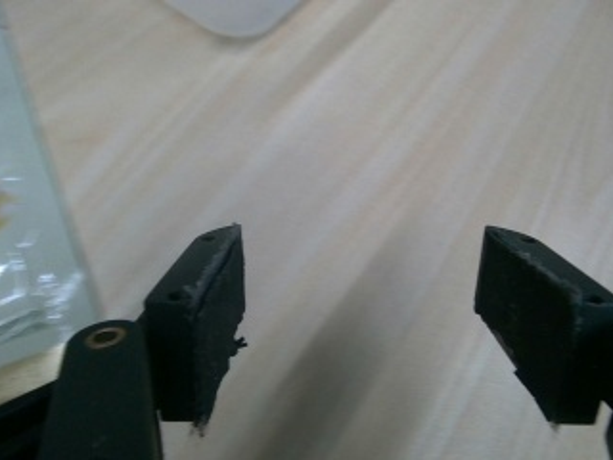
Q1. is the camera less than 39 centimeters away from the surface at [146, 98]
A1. yes

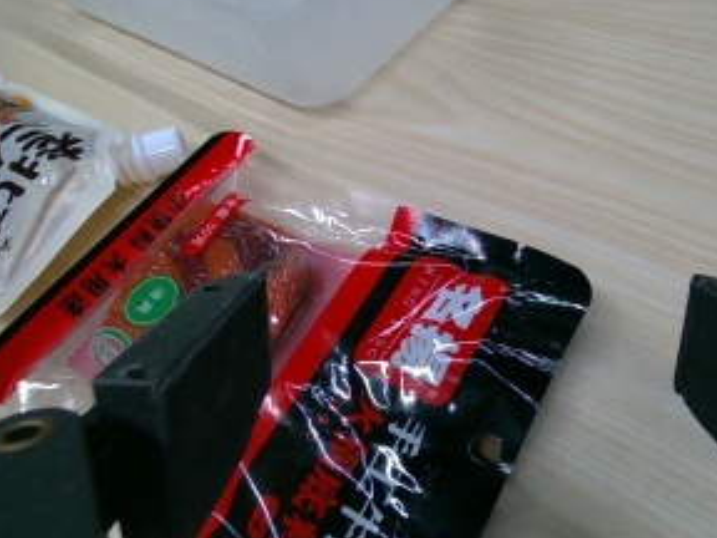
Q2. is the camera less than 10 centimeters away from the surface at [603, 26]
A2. no

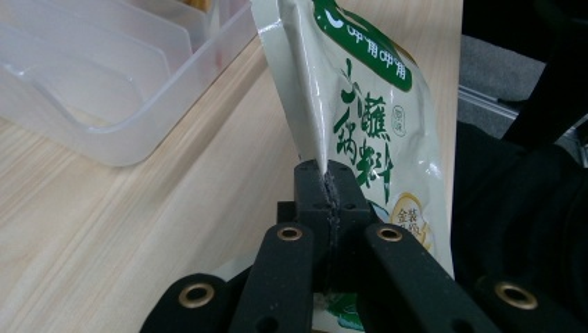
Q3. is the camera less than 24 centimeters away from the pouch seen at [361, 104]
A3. yes

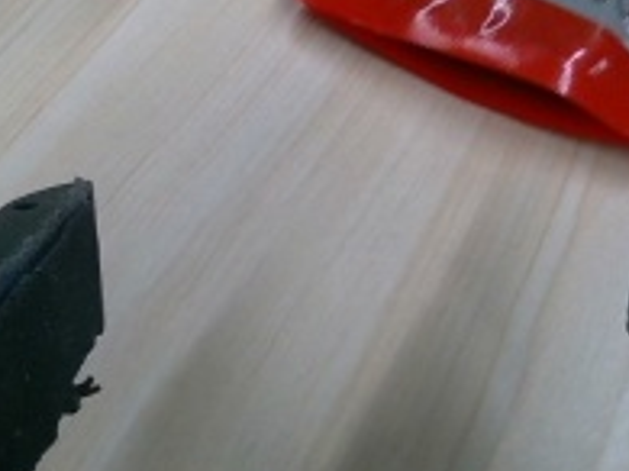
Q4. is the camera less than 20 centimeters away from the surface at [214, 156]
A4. yes

